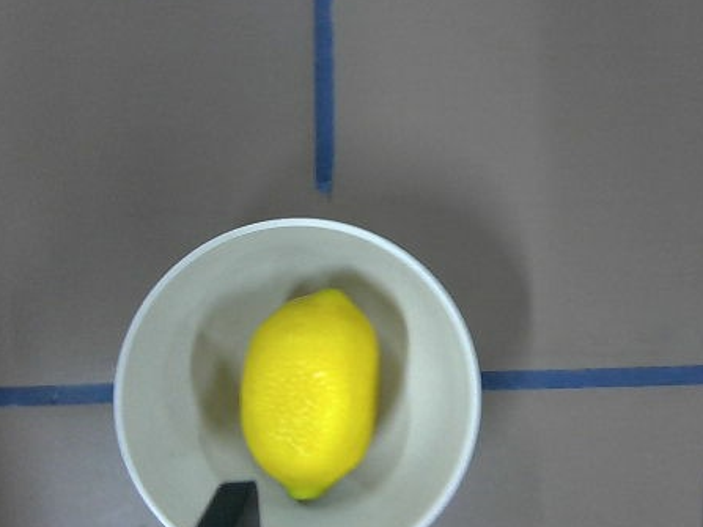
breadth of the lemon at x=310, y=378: 5.9 cm.
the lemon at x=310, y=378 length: 9.3 cm.
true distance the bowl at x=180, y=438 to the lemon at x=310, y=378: 7.0 cm.
